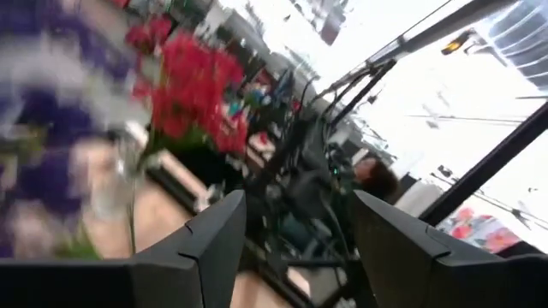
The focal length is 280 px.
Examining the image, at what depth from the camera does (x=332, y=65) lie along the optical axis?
4644 millimetres

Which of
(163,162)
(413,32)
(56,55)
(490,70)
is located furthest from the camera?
(490,70)

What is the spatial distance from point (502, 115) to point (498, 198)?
57.01 inches

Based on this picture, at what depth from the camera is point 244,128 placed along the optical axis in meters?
0.480

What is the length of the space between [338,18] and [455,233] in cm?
315.0

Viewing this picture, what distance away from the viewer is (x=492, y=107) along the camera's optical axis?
3.164 m

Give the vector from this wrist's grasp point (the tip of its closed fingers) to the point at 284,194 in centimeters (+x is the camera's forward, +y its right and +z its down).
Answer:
(33.8, 0.4, 4.3)

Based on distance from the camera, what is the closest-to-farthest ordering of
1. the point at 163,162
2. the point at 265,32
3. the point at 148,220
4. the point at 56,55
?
the point at 56,55 → the point at 148,220 → the point at 163,162 → the point at 265,32

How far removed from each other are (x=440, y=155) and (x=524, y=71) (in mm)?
2052

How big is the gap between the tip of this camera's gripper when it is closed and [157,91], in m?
0.338

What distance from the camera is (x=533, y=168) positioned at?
338.5 centimetres

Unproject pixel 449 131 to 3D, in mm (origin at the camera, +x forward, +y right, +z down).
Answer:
(3949, 2501, -360)

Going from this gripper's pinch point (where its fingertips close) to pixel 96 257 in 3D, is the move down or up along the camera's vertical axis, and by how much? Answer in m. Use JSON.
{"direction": "down", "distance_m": 0.131}

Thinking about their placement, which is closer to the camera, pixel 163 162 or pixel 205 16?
pixel 163 162

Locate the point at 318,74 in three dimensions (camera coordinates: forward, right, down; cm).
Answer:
(470.0, 71.8, -138.3)

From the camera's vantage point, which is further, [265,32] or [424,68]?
[265,32]

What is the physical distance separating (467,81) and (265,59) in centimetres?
298.2

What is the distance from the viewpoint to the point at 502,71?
2.694m

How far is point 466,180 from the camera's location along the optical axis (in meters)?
0.669

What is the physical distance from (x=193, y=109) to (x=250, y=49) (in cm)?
470.2

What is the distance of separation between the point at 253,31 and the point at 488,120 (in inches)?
145.09

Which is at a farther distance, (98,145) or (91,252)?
(98,145)

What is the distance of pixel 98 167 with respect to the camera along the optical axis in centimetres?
59.3

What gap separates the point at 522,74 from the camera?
2.057 m

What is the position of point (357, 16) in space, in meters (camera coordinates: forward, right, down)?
(3.639, 1.080, -1.847)

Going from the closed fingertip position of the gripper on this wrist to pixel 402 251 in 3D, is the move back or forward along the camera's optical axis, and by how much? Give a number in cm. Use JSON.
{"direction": "back", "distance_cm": 3.9}

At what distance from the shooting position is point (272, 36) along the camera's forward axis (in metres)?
4.679
